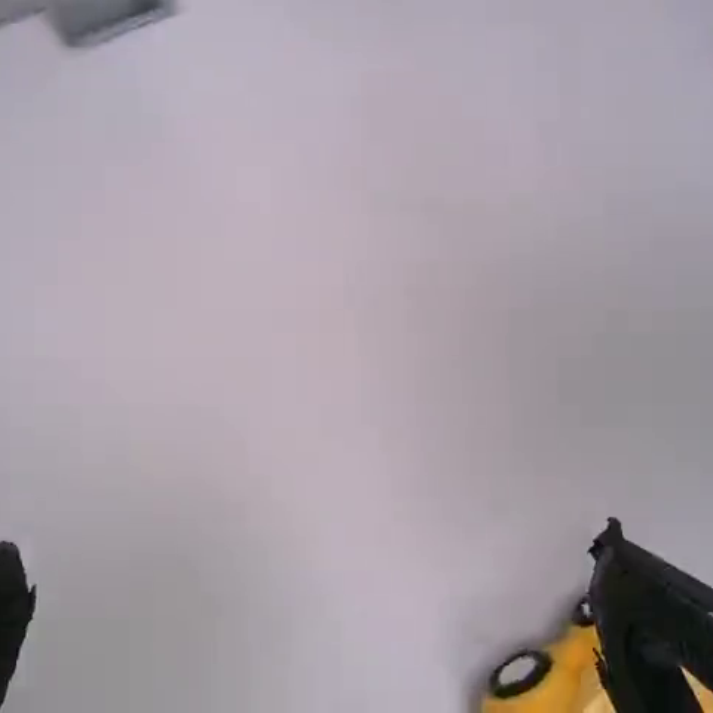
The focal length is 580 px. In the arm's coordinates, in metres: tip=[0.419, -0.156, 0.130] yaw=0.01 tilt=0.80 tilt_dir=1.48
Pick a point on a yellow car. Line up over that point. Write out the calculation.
Yellow car: at (551, 679)
Spot straight below the gripper: (271, 569)
Error right in the image: about 0.109 m
Error up in the image: about -0.041 m
Image right, in the arm's axes = (cos(yaw), sin(yaw)) = (cos(0.01), sin(0.01)) = (1.000, 0.010)
Image up, in the arm's axes = (-sin(yaw), cos(yaw)) = (-0.010, 1.000)
Move = error right * image right + error up * image up = 0.109 * (1.000, 0.010) + (-0.041) * (-0.010, 1.000) = (0.109, -0.040) m
Target = tip + move = (0.419, -0.156) + (0.109, -0.040) = (0.528, -0.196) m
Length of the move = sqrt(0.109^2 + (-0.040)^2) = 0.116 m
Lined up before the move (within 0.02 m)? 0.116 >= 0.02, so no
